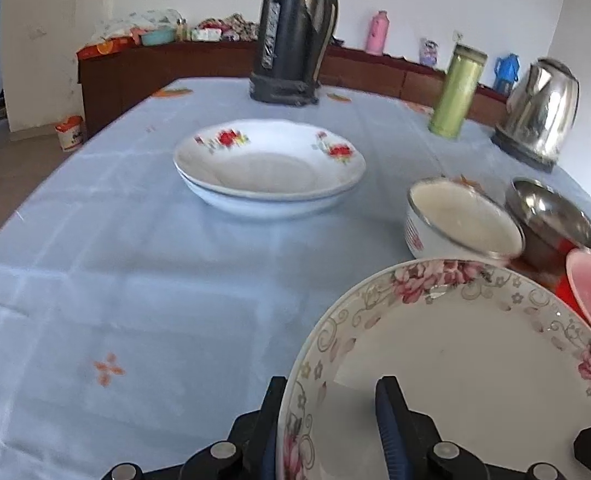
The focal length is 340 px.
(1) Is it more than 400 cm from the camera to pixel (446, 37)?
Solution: no
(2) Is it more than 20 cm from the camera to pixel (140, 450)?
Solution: no
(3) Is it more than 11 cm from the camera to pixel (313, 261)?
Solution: yes
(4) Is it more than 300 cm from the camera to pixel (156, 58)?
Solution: no
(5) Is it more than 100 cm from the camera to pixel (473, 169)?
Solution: no
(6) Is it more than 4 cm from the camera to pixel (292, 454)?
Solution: yes
